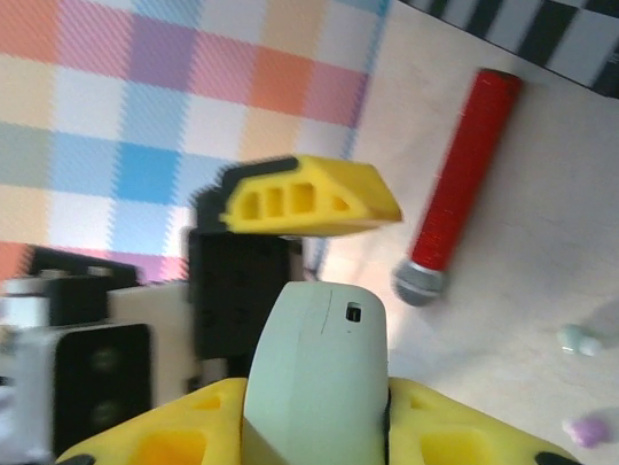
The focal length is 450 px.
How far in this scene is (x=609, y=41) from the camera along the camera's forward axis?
27.6cm

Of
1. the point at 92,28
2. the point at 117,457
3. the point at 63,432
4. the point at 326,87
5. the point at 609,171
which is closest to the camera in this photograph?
the point at 117,457

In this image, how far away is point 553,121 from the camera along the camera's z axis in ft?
1.171

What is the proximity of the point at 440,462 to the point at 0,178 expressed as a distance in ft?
2.367

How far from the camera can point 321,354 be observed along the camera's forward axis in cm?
8.2

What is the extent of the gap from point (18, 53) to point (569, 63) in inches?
24.64

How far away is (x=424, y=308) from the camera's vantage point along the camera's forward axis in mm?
485

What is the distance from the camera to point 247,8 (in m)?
0.637

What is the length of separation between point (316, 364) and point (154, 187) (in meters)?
0.660

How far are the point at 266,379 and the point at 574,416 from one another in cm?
31.9

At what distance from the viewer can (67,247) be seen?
68.2 centimetres

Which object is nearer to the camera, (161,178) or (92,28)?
(92,28)

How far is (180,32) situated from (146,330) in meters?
0.567

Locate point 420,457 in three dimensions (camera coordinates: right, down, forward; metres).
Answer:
(0.016, 0.032, 0.063)

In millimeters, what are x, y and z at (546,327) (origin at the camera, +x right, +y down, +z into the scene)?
(180, 72, 341)

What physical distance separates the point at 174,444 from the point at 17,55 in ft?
2.209

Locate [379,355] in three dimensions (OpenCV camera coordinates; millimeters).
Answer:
(13, 23, 85)

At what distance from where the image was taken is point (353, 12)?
2.242 ft

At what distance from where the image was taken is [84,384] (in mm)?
143

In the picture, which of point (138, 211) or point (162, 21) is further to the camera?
point (138, 211)

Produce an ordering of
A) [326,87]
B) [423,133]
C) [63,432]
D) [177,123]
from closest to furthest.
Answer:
[63,432] < [423,133] < [177,123] < [326,87]

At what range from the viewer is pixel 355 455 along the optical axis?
0.071 m

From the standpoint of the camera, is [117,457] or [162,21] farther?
[162,21]
